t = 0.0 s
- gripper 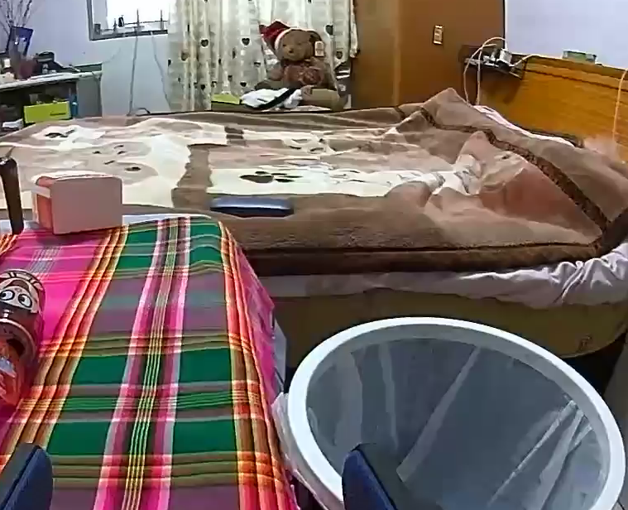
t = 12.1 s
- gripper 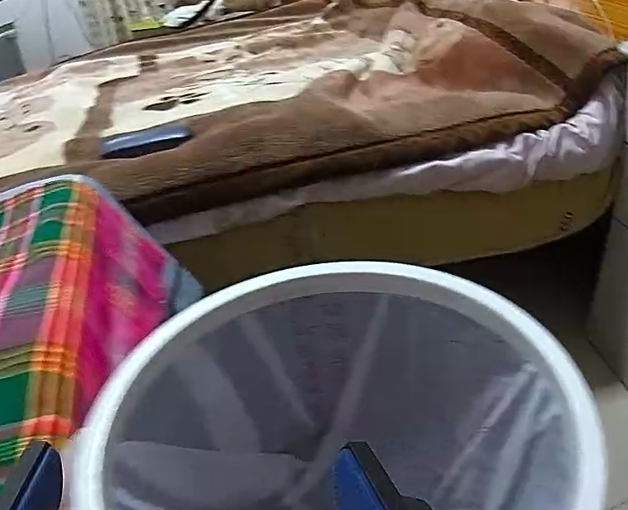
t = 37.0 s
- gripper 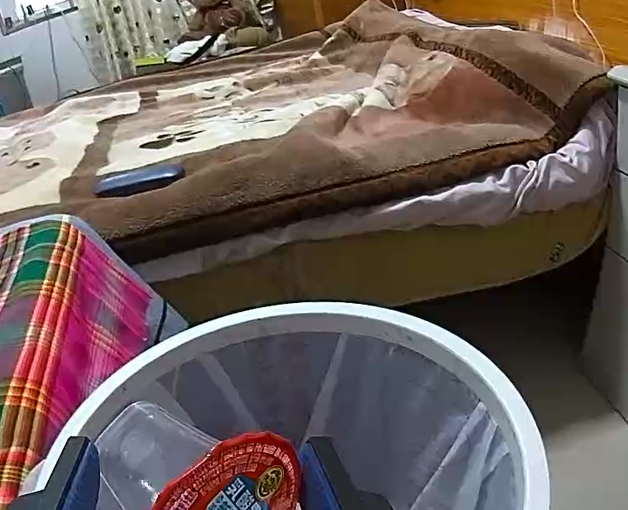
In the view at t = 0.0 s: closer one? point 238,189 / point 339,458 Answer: Point 339,458.
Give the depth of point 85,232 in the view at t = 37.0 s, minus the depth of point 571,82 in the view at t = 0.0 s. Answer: -102 cm.
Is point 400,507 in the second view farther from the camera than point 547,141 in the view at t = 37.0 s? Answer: No.
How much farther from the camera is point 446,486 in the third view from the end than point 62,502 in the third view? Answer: 34 cm.
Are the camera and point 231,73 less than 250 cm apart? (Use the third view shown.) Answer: Yes.
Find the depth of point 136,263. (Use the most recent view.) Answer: 63 cm.
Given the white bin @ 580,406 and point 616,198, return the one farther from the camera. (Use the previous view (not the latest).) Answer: Point 616,198.
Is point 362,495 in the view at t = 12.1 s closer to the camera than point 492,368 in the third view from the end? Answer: Yes.
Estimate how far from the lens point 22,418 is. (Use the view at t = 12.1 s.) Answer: 22 cm.
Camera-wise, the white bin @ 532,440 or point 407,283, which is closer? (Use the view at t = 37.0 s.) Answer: The white bin @ 532,440.
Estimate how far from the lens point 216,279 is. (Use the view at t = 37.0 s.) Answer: 67 cm.
